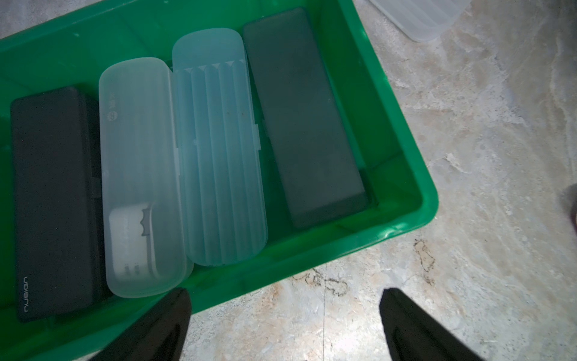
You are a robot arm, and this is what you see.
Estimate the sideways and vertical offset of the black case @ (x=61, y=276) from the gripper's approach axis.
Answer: Left by 19.4 centimeters and down by 5.8 centimeters.
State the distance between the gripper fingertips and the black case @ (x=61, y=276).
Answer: About 21.1 centimeters.
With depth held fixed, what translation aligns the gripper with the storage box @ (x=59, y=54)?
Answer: Left by 20.5 centimeters and up by 10.2 centimeters.
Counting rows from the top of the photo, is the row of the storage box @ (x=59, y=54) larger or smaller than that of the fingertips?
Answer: Smaller.
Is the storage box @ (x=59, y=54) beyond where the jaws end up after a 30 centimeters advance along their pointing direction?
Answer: No.
